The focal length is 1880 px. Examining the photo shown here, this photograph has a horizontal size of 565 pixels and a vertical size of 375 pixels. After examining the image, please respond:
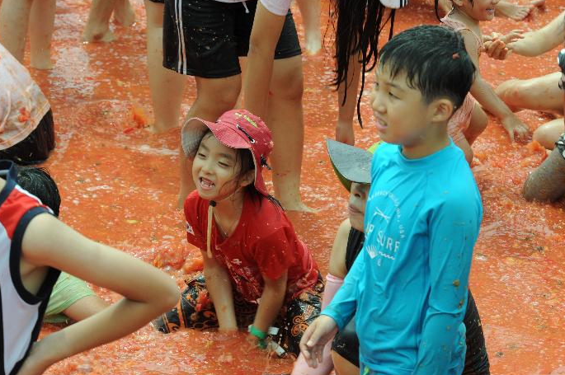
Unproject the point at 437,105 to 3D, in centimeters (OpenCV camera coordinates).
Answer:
(36, -19, 435)

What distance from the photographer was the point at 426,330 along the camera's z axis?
4.31 metres

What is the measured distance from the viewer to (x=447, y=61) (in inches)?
170

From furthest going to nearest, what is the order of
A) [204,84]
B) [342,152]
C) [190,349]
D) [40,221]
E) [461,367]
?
[204,84] > [190,349] > [342,152] > [461,367] > [40,221]

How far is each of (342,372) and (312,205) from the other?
11.6 ft

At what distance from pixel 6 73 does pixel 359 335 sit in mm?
4980

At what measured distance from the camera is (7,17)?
1070 centimetres

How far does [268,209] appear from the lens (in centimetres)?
654

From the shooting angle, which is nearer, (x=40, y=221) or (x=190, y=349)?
(x=40, y=221)

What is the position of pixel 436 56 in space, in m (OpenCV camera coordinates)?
(0.35, -0.30, 4.31)

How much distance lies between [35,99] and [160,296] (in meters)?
5.85

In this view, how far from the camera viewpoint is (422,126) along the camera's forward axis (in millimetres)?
4337

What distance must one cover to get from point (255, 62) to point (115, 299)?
1096 mm

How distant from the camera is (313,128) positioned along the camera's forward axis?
1051 cm

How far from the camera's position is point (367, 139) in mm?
10047

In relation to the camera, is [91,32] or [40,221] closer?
[40,221]

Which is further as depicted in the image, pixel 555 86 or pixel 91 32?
pixel 91 32

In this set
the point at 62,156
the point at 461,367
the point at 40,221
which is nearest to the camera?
the point at 40,221

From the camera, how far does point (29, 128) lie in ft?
30.4

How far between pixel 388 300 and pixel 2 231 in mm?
1210

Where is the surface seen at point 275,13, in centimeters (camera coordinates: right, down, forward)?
(-3, -67, 722)

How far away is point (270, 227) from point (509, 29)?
7.30m

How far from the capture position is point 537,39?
10.1 meters
